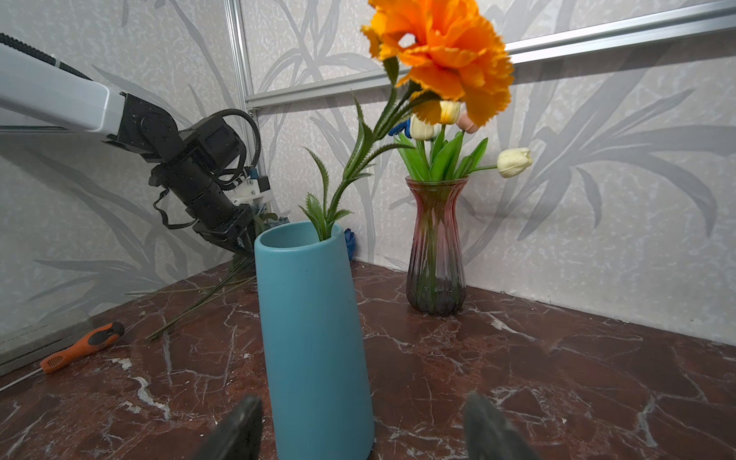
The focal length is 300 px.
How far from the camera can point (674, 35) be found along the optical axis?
379 millimetres

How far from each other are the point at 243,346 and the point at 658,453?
50.4 cm

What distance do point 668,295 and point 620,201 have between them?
153 mm

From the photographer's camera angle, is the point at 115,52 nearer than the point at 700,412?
No

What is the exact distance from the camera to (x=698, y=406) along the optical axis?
33.0 centimetres

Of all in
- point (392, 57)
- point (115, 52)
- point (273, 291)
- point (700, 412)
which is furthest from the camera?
point (115, 52)

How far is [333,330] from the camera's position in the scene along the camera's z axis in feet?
0.770

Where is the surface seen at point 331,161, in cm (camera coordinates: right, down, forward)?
(-9.7, -16.5, 77.9)

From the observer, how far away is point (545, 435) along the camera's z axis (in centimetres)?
30.5

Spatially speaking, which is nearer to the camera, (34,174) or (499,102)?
(499,102)

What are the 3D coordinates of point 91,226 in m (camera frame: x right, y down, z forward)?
(-0.592, -0.008, 0.622)

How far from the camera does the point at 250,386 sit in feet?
1.263

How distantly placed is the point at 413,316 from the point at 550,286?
26.8 cm

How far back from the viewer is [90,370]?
428 mm

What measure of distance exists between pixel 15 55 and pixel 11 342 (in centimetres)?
41.2

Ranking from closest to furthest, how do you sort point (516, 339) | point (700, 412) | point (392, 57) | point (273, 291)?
point (392, 57), point (273, 291), point (700, 412), point (516, 339)

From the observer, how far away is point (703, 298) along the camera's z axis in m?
0.451

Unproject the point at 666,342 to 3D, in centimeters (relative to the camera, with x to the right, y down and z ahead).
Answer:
(41.5, 14.7, 42.2)

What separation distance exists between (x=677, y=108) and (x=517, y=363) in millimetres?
393

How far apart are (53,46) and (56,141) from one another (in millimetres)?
165

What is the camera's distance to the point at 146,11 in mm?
670

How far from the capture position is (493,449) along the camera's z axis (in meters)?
0.073

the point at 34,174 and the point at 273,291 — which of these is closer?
the point at 273,291
